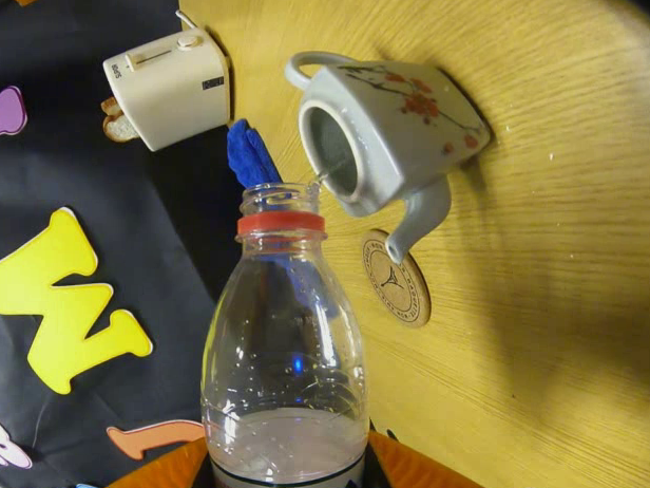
Could you estimate how far the spot at (48, 265) is from the camera, in meters? Leave out the unit.

0.466

Need the farther of the spot at (160, 67) and the spot at (269, 333) from the camera.

spot at (160, 67)

Could you tell me how far apart the spot at (312, 338) and the spot at (141, 162) really are, in meters? Leave out the unit.

0.562

Report the depth value at the spot at (312, 338). (Unit: meters) Leave out the unit.

0.095

